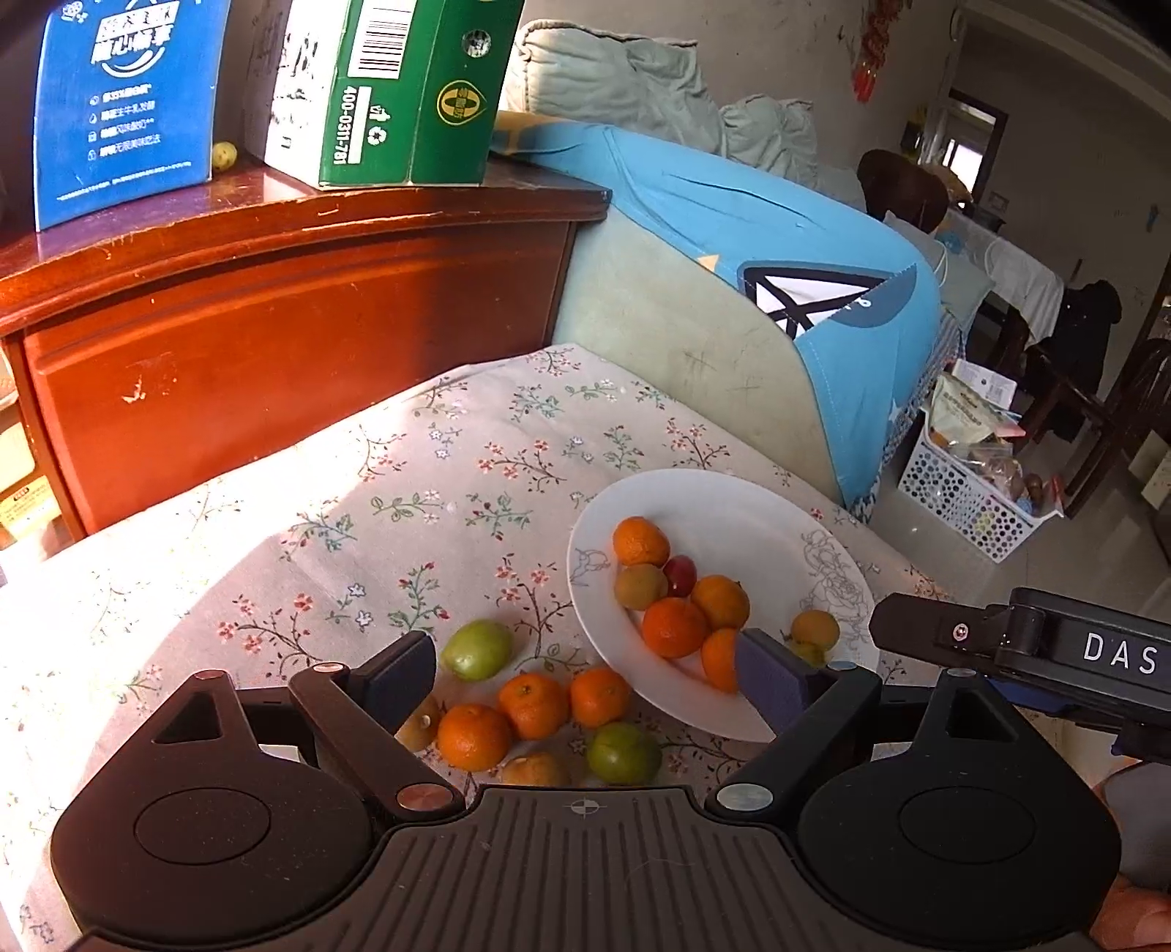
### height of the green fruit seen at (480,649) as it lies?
23 mm

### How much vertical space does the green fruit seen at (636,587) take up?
29 mm

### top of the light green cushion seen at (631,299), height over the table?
119 mm

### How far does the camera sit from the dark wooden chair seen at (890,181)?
1487 mm

